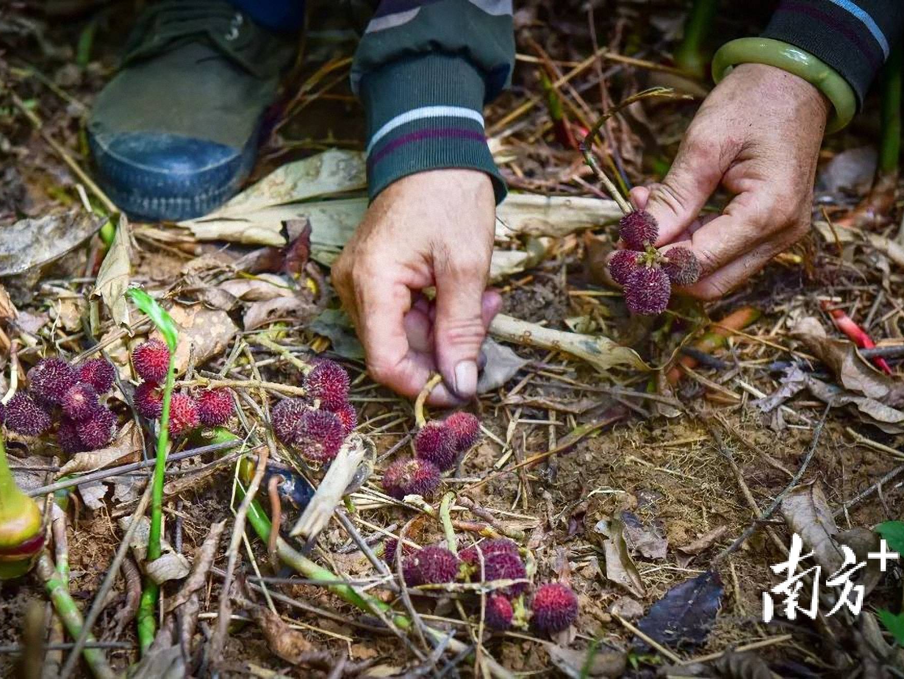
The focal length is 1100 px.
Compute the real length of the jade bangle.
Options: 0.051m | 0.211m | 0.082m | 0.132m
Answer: 0.082m
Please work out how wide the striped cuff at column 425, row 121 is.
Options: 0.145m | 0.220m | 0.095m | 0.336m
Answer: 0.095m
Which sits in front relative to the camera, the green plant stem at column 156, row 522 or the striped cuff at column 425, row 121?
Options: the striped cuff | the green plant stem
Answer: the green plant stem
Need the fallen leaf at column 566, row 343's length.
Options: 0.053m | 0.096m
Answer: 0.096m
